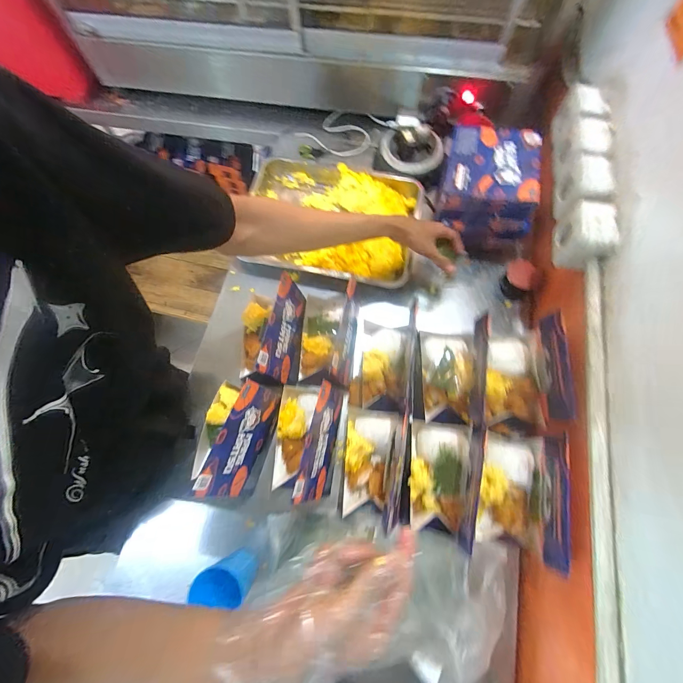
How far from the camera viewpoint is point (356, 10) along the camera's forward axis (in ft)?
2.120

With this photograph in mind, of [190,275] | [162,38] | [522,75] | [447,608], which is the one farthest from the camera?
[190,275]

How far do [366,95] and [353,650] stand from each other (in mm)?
985

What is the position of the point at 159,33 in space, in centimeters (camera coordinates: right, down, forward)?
(-42.3, -71.7, 73.1)

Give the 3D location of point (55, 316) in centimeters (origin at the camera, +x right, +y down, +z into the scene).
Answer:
(-24.7, -2.2, 27.1)

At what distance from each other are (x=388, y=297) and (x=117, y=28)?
0.896 metres

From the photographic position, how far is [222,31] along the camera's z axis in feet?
2.316

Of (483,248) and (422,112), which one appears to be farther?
(422,112)

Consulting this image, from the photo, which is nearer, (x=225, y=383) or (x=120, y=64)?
(x=225, y=383)

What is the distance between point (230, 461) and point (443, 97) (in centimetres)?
88.6

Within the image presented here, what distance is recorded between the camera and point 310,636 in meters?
0.230

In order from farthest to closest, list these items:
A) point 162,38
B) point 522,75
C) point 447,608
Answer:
point 162,38 > point 522,75 > point 447,608

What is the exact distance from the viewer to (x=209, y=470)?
0.452m

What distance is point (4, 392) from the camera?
23.4 cm

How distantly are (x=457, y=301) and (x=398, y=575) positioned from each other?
572mm

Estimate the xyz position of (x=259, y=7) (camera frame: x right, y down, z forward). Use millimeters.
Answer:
(-178, -722, 680)

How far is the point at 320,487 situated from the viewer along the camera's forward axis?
501 mm

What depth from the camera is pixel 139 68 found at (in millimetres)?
805

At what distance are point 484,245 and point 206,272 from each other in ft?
3.097

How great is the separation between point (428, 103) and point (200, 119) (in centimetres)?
61.1

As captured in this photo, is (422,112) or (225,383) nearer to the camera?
(225,383)

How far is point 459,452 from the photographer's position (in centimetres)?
54.4

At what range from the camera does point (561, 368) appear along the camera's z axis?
496mm
